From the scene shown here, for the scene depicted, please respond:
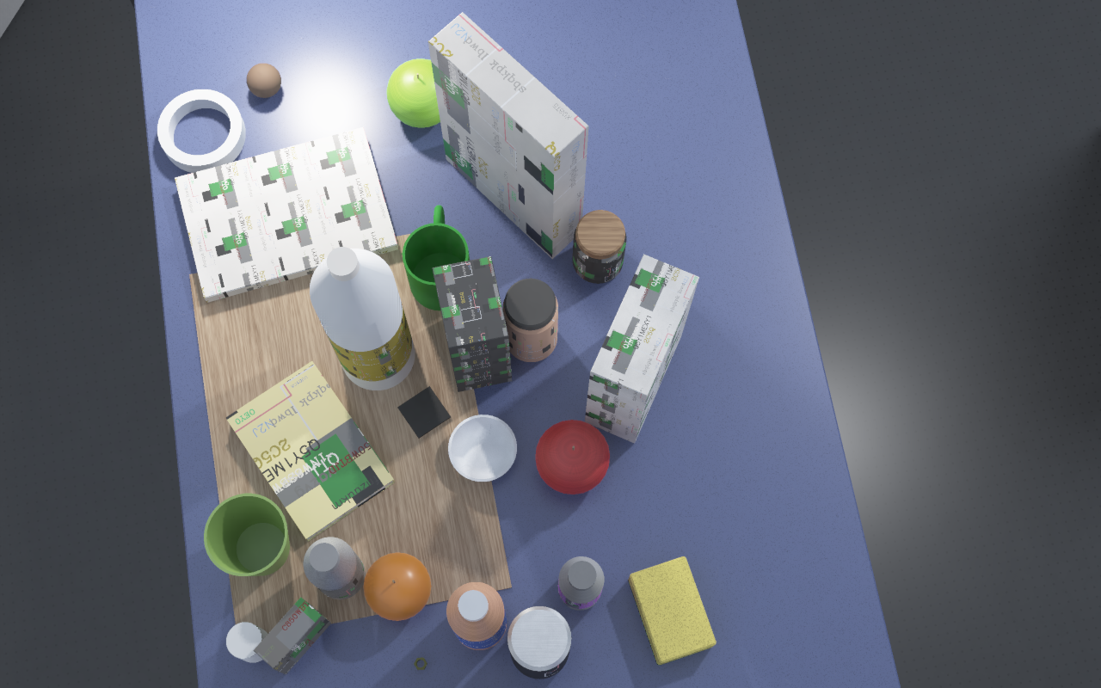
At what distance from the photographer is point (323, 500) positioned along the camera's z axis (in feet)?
5.214

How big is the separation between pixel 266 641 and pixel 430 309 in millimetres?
434

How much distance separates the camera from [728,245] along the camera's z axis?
5.598 feet

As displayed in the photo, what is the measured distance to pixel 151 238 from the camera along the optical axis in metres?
2.707

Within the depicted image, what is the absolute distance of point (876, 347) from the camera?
264.9cm

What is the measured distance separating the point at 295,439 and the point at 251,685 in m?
0.278

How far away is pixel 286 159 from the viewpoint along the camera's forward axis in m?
1.717

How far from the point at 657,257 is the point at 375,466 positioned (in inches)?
16.63

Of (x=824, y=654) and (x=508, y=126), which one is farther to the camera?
(x=824, y=654)

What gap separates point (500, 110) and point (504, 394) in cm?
36.2

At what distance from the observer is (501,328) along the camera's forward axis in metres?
1.487

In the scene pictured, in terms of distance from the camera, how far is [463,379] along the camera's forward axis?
1.601 meters

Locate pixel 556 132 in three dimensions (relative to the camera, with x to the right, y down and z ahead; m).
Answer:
(0.006, -0.216, 1.431)

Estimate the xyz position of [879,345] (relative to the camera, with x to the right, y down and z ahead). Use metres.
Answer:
(0.621, 0.002, 2.650)

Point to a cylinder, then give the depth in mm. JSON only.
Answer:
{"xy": [245, 641], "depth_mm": 1506}

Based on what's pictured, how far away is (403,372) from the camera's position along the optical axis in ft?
5.352

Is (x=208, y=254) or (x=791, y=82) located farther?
(x=791, y=82)

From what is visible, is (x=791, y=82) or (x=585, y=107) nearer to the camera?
(x=585, y=107)
